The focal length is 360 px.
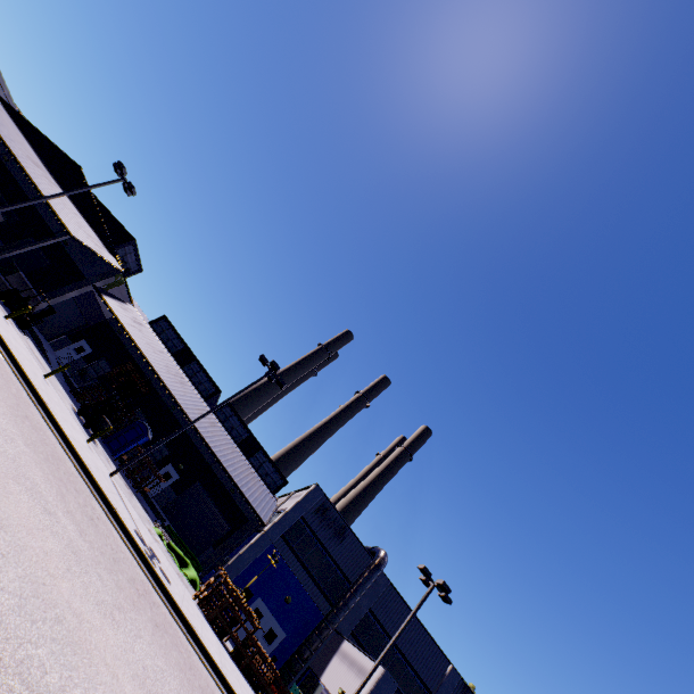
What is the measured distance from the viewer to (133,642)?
7.55 metres

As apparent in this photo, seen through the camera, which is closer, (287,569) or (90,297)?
(287,569)

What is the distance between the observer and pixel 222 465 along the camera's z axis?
90.5 ft

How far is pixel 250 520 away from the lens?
31946mm

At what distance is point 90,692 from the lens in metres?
4.92

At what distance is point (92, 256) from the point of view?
31.0 metres

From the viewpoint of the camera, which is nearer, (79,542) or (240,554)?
(79,542)

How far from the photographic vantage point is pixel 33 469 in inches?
341

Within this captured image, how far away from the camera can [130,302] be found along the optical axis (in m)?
35.3

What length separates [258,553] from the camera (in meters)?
24.8

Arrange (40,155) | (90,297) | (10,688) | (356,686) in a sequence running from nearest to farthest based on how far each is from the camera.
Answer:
1. (10,688)
2. (356,686)
3. (90,297)
4. (40,155)

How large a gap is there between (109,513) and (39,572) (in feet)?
28.3

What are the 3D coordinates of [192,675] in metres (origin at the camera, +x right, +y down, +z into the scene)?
(-4.38, 9.28, 10.07)

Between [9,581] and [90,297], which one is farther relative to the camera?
[90,297]

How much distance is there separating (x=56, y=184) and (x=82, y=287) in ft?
32.5

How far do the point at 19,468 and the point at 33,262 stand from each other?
29788 mm

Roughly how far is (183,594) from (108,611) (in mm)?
9707

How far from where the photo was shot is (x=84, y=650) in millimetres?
5497

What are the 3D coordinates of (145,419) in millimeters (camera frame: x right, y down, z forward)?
(-18430, 6606, 32638)

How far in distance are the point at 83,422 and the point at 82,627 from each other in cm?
2108

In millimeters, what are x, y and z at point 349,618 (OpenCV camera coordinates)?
(128, 18947, 25120)

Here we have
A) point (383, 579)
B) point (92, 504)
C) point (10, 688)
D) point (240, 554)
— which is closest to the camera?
point (10, 688)

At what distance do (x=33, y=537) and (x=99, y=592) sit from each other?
7.30ft
